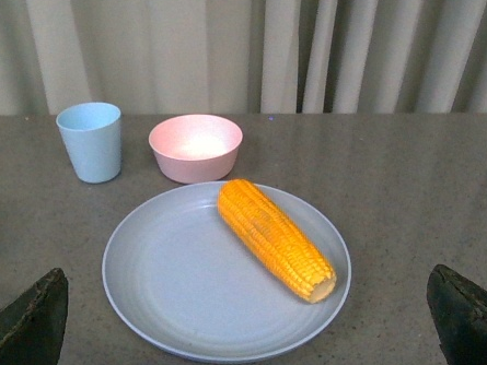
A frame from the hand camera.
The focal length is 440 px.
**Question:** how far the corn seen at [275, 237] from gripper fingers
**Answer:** roughly 29.9 centimeters

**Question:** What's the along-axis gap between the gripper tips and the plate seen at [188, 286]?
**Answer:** 22.5 centimeters more.

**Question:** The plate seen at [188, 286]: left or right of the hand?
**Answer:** I'm going with left.

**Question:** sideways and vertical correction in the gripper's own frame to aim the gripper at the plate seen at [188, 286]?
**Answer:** The gripper should go 2.9 centimeters left and 21.8 centimeters down.

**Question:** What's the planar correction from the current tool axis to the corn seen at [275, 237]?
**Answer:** The in-plane displacement from the gripper axis to the corn seen at [275, 237] amounts to 5.0 centimeters right and 17.2 centimeters down.

